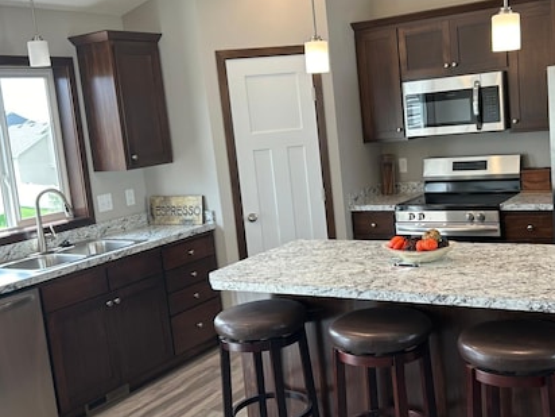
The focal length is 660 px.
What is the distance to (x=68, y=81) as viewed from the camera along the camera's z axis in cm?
451

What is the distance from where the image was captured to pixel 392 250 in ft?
9.02

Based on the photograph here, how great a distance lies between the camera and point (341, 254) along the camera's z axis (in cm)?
305

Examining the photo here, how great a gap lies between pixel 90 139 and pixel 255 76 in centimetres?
120

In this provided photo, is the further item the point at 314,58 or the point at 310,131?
the point at 310,131

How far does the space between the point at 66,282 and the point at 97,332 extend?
373mm

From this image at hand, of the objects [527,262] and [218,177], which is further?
[218,177]

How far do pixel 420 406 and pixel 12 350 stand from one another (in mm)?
2022

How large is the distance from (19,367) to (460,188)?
310 centimetres

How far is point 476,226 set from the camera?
4.16 metres

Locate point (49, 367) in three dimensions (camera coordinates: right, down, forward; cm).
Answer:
(-119, 83, 357)

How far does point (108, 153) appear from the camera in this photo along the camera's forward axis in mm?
4498

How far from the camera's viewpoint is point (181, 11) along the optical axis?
4.51 meters

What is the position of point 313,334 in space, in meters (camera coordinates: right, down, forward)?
(0.16, 0.56, 2.94)

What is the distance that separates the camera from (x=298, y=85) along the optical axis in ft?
14.8

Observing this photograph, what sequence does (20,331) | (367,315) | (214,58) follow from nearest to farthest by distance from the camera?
1. (367,315)
2. (20,331)
3. (214,58)

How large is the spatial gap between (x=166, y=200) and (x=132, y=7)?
4.56 feet

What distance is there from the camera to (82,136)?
4572 millimetres

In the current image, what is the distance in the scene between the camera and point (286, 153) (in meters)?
4.57

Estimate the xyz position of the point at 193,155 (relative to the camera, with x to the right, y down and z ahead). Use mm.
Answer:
(-582, -367, 4647)

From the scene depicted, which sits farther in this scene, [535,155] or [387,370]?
[535,155]

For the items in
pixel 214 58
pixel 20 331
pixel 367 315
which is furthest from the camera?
pixel 214 58

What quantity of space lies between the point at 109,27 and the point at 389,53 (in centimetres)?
201
